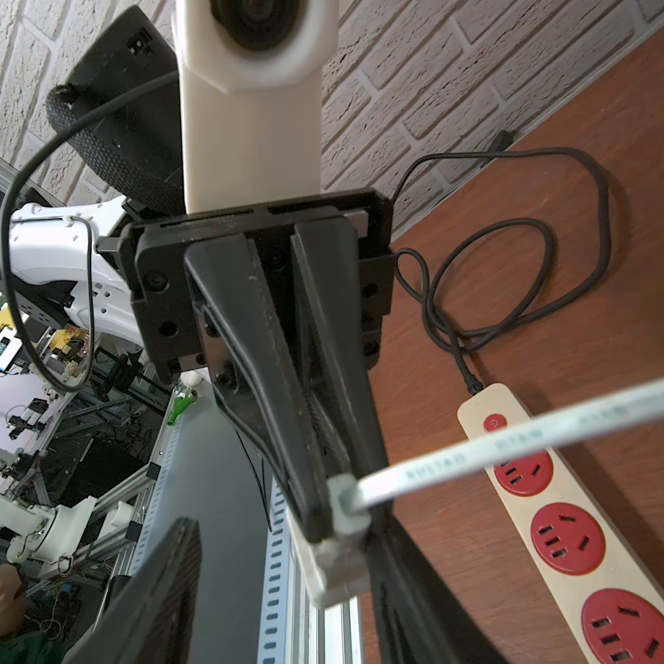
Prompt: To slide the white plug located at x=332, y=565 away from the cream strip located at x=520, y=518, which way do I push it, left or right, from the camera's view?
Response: Left.

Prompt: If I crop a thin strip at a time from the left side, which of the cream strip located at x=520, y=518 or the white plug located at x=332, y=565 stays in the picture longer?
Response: The cream strip.

